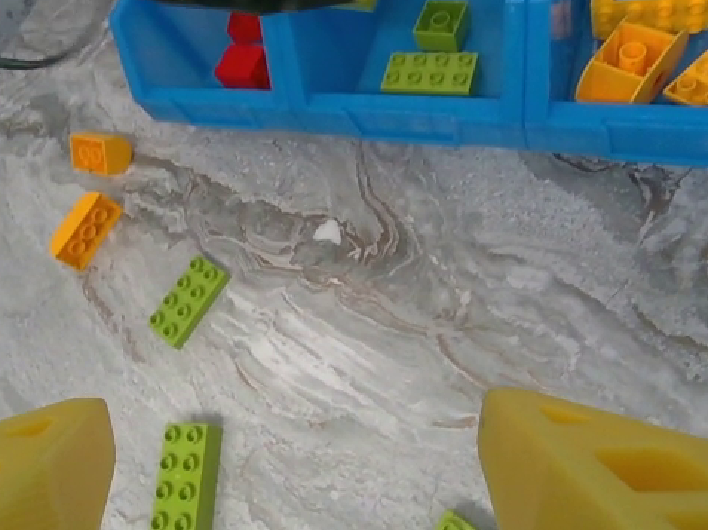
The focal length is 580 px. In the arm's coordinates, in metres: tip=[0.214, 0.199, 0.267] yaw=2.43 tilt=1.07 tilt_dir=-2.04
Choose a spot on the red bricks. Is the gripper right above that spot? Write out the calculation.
Red bricks: pixel (247, 64)
Spot straight below the gripper: (506, 522)
Offset right in the picture ≈ -0.125 m
Offset up in the picture ≈ 0.329 m
Picture right, in the arm's axes = (cos(yaw), sin(yaw)) = (cos(2.43), sin(2.43)) = (-0.757, 0.653)
Picture up, in the arm's axes = (-sin(yaw), cos(yaw)) = (-0.653, -0.757)
Move = offset right * picture right + offset up * picture up = -0.125 * (-0.757, 0.653) + 0.329 * (-0.653, -0.757) = (-0.120, -0.331) m
New position = tip + move = (0.214, 0.199) + (-0.120, -0.331) = (0.094, -0.132) m
Length of the move = sqrt((-0.120)^2 + (-0.331)^2) = 0.352 m
Lined up (within 0.02 m)? 0.352 >= 0.02, so no
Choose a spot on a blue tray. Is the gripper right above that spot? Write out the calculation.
Blue tray: pixel (316, 113)
Spot straight below the gripper: (506, 522)
Offset right in the picture ≈ -0.063 m
Offset up in the picture ≈ 0.241 m
Picture right, in the arm's axes = (cos(yaw), sin(yaw)) = (cos(2.43), sin(2.43)) = (-0.757, 0.653)
Picture up, in the arm's axes = (-sin(yaw), cos(yaw)) = (-0.653, -0.757)
Move = offset right * picture right + offset up * picture up = -0.063 * (-0.757, 0.653) + 0.241 * (-0.653, -0.757) = (-0.110, -0.224) m
New position = tip + move = (0.214, 0.199) + (-0.110, -0.224) = (0.104, -0.025) m
Length of the move = sqrt((-0.110)^2 + (-0.224)^2) = 0.250 m
Lined up (within 0.02 m)? 0.250 >= 0.02, so no
